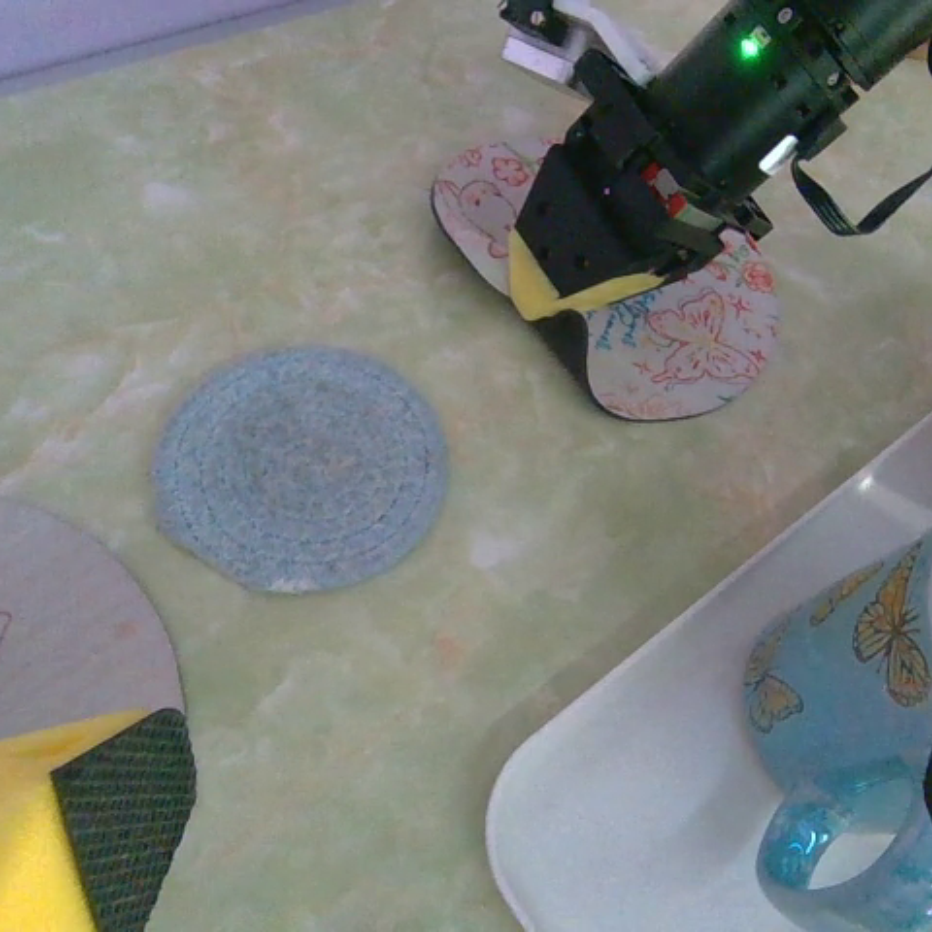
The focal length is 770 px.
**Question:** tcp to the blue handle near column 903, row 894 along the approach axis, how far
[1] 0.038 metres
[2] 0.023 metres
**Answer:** 1

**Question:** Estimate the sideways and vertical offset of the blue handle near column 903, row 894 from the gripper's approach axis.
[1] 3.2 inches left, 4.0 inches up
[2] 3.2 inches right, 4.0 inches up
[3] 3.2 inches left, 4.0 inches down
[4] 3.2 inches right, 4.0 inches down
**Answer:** 4

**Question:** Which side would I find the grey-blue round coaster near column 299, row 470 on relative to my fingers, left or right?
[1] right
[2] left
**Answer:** 2

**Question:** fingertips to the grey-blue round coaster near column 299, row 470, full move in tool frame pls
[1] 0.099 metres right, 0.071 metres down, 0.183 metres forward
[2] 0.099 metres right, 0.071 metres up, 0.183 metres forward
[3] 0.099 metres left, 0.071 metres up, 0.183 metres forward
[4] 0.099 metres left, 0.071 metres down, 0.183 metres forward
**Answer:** 4

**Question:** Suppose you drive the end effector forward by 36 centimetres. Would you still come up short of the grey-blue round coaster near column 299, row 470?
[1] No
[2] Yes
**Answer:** 1

